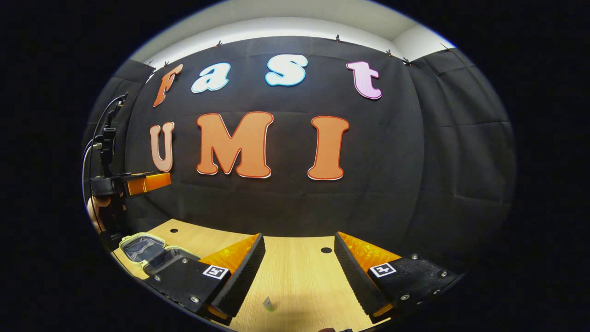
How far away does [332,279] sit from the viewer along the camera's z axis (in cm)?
39.2

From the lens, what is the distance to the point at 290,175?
616 mm

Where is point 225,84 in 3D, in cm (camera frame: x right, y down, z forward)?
(-31.8, -44.6, 50.8)

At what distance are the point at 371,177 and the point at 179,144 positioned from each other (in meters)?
0.95

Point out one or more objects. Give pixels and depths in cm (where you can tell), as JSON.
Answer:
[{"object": "small suitcase", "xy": [138, 246]}, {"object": "wooden table", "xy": [299, 276], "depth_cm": 41.5}, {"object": "small greenish skin care tube", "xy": [268, 304]}]

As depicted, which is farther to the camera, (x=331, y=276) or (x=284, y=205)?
(x=284, y=205)

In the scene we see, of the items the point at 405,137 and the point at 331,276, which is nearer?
the point at 331,276

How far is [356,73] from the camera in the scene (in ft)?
1.67

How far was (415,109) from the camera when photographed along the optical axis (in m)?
0.53

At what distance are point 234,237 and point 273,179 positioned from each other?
1.390 feet

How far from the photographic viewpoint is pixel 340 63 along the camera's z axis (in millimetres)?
495

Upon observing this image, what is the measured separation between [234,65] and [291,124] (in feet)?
1.51

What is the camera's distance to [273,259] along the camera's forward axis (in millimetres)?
518

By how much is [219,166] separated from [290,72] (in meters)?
0.56

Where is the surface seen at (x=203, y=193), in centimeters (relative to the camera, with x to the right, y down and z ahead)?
(-45.7, 12.7, 62.3)

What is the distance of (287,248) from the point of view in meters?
0.62

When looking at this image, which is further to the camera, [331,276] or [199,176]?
[199,176]

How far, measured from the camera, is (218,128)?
0.54 meters
